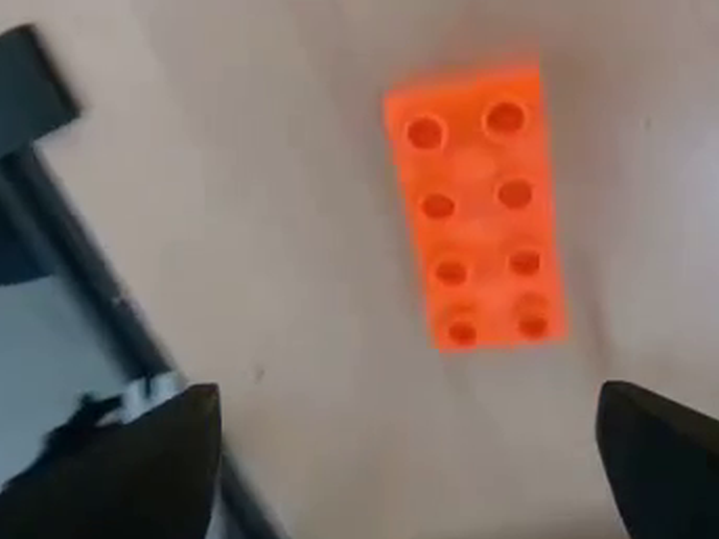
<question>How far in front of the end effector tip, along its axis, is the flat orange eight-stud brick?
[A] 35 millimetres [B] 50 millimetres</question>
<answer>B</answer>
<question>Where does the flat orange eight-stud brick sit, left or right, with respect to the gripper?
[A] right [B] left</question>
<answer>A</answer>
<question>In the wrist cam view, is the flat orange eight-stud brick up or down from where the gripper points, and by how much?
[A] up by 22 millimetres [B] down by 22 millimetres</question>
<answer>A</answer>
